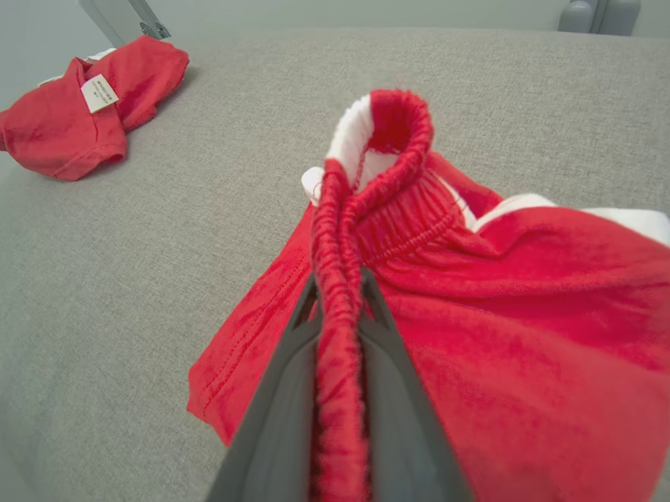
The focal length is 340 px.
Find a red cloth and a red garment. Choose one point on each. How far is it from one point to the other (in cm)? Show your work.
Red cloth: at (63, 140), depth ≈ 30.7 cm
Red garment: at (537, 304), depth ≈ 12.8 cm
Gap in the image plane ≈ 34.5 cm
Depth gap = 30.7 − 12.8 = 17.9 cm
Straight-line distance = √(gap in the image plane² + depth gap²) = √(34.5² + 17.9²) = 38.9 cm
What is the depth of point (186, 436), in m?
0.175
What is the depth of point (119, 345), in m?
0.215
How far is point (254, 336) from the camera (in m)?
0.167
